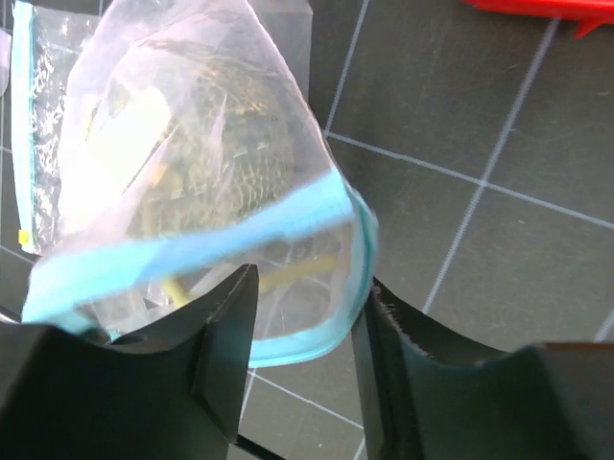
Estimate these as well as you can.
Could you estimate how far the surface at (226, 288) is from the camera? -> 4.4 inches
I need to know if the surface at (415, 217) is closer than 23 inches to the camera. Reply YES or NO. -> YES
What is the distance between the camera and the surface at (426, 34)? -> 9.1 inches
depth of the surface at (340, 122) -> 10.2 inches
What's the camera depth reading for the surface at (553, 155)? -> 8.8 inches
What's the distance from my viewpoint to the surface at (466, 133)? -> 9.3 inches
